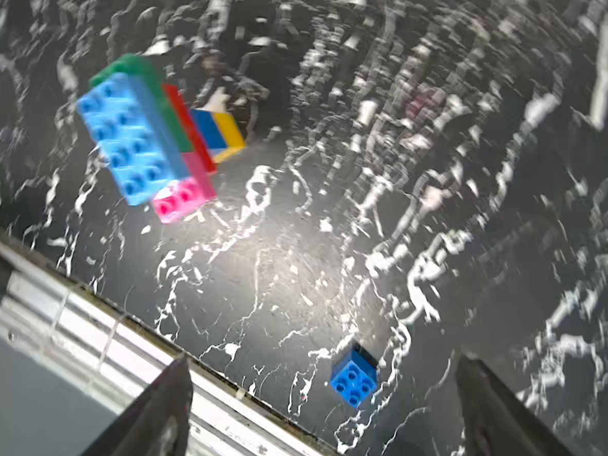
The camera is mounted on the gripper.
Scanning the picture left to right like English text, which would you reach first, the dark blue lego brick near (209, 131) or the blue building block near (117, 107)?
The blue building block
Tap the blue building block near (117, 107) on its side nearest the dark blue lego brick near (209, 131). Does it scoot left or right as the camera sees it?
Left
